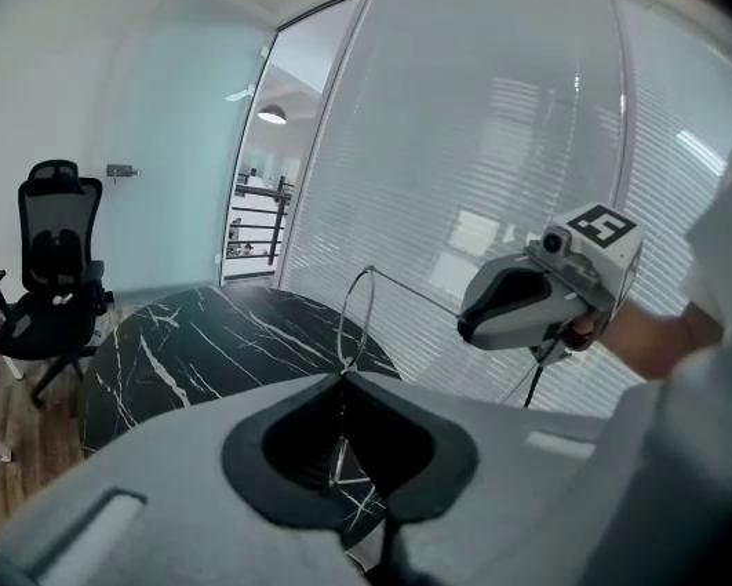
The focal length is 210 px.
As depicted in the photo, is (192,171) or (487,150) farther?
(192,171)

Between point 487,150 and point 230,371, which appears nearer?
point 230,371

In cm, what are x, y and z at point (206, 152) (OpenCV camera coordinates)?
(-112.1, -99.0, 102.0)

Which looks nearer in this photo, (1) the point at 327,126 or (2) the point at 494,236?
(2) the point at 494,236

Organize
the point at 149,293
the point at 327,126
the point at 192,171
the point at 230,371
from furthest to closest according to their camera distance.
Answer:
the point at 149,293
the point at 192,171
the point at 327,126
the point at 230,371

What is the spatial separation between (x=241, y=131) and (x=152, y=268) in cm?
126.8

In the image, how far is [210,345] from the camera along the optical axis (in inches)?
17.28

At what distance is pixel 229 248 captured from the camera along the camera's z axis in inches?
71.98

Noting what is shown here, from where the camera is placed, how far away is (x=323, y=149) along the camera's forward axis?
77.3 centimetres

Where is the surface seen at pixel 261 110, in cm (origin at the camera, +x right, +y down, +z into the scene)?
(-158.9, -285.7, 229.5)

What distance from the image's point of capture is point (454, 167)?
551mm

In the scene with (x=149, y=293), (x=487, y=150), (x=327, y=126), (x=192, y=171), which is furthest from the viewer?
(x=149, y=293)

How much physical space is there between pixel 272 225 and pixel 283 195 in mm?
368

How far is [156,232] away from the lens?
3.302 ft

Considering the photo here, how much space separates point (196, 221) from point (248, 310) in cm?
126.6

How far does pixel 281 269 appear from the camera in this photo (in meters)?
1.03

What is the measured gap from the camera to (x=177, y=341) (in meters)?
0.40

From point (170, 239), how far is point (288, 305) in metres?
1.30

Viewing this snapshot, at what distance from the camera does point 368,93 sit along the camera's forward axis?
2.012 feet

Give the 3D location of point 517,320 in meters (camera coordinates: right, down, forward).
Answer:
(0.107, 0.021, 0.132)

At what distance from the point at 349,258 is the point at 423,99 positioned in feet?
2.12

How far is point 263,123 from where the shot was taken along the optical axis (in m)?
2.37

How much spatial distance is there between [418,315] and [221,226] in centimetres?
167.4
